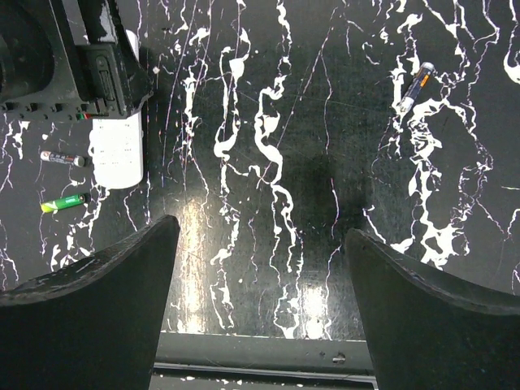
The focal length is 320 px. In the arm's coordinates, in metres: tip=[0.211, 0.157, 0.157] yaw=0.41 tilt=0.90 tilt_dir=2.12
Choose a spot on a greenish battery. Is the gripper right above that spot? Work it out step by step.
Greenish battery: pixel (65, 201)
Where the gripper would land: (289, 221)
Error right in the picture ≈ -0.221 m
Error up in the picture ≈ 0.021 m
Picture right, in the arm's axes = (cos(yaw), sin(yaw)) = (cos(0.41), sin(0.41)) = (0.917, 0.399)
Picture up, in the arm's axes = (-sin(yaw), cos(yaw)) = (-0.399, 0.917)
Move = error right × picture right + error up × picture up = -0.221 × (0.917, 0.399) + 0.021 × (-0.399, 0.917) = (-0.211, -0.069) m
Goal = tip + move = (0.211, 0.157) + (-0.211, -0.069) = (0.000, 0.088) m
Length of the move = √((-0.211)² + (-0.069)²) = 0.222 m
Lined up (within 0.02 m)? 0.222 ≥ 0.02, so no
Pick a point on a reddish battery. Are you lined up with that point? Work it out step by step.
Reddish battery: pixel (62, 158)
Where the gripper would land: (289, 221)
Error right in the picture ≈ -0.222 m
Error up in the picture ≈ 0.065 m
Picture right, in the arm's axes = (cos(yaw), sin(yaw)) = (cos(0.41), sin(0.41)) = (0.917, 0.399)
Picture up, in the arm's axes = (-sin(yaw), cos(yaw)) = (-0.399, 0.917)
Move = error right × picture right + error up × picture up = -0.222 × (0.917, 0.399) + 0.065 × (-0.399, 0.917) = (-0.230, -0.029) m
Goal = tip + move = (0.211, 0.157) + (-0.230, -0.029) = (-0.019, 0.128) m
Length of the move = √((-0.230)² + (-0.029)²) = 0.232 m
Lined up (within 0.02 m)? 0.232 ≥ 0.02, so no
